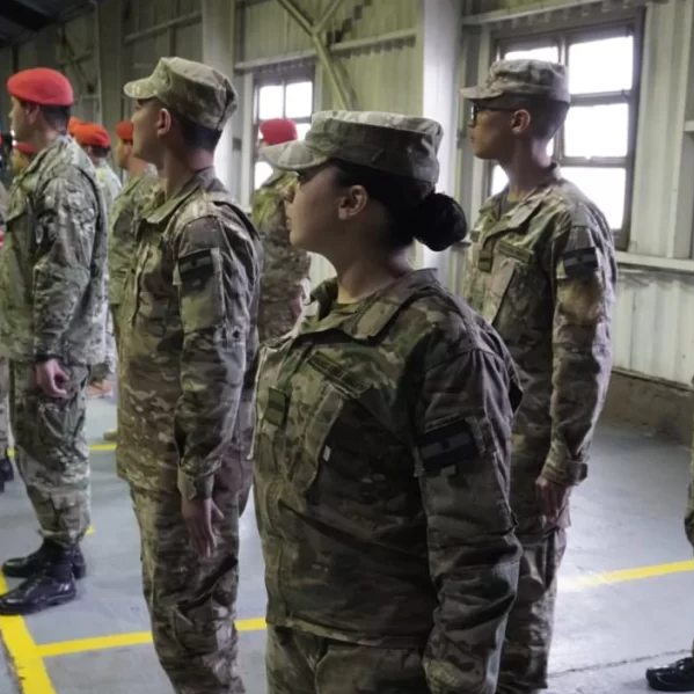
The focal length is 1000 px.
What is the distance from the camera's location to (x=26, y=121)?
3815 mm

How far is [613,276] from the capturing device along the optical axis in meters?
2.75

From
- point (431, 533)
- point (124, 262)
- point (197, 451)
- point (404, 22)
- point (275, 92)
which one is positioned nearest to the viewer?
point (431, 533)

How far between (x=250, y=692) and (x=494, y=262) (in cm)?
161

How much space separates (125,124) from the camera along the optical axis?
6924 millimetres

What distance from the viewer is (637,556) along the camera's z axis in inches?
181

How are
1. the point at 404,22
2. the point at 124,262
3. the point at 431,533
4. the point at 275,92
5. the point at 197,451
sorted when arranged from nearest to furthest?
1. the point at 431,533
2. the point at 197,451
3. the point at 124,262
4. the point at 404,22
5. the point at 275,92

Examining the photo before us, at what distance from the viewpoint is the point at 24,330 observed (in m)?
3.77

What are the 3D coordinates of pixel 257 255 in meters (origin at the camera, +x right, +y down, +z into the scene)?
(-0.23, -0.24, 2.59)

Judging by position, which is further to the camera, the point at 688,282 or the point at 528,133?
the point at 688,282

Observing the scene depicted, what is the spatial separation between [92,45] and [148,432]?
15.4 metres

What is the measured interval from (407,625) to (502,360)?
451 millimetres

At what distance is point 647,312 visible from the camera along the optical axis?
21.9 feet

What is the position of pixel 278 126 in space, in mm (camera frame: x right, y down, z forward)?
(-433, -1393, 6350)

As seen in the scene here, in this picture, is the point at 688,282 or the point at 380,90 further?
the point at 380,90

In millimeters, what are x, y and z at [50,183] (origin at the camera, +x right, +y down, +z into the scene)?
(-1085, -597, 3653)

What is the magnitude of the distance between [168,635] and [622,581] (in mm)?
2400

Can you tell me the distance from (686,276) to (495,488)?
5.17 meters

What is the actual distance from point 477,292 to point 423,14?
226 inches

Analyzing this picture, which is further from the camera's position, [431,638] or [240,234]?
[240,234]

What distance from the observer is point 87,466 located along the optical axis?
13.1 feet

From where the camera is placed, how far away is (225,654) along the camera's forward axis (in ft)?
8.63

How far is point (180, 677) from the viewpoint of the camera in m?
2.60
